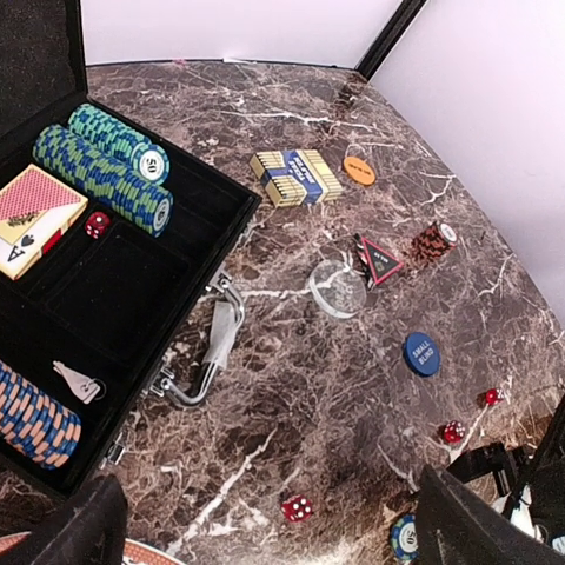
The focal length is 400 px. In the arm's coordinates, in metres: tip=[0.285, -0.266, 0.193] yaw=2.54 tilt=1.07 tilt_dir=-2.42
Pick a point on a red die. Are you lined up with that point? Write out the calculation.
Red die: pixel (297, 509)
Where the gripper would land if lowered straight down: (156, 511)
Gap right in the picture ≈ 0.103 m
Gap up in the picture ≈ 0.006 m
Picture right, in the arm's axes = (cos(yaw), sin(yaw)) = (cos(2.54), sin(2.54)) = (-0.824, 0.566)
Picture up, in the arm's axes = (-sin(yaw), cos(yaw)) = (-0.566, -0.824)
Move = gap right × picture right + gap up × picture up = 0.103 × (-0.824, 0.566) + 0.006 × (-0.566, -0.824) = (-0.088, 0.053) m
Target = tip + move = (0.285, -0.266) + (-0.088, 0.053) = (0.197, -0.213) m
Distance to move = √((-0.088)² + 0.053²) = 0.103 m
Lined up (within 0.02 m)? 0.103 ≥ 0.02, so no
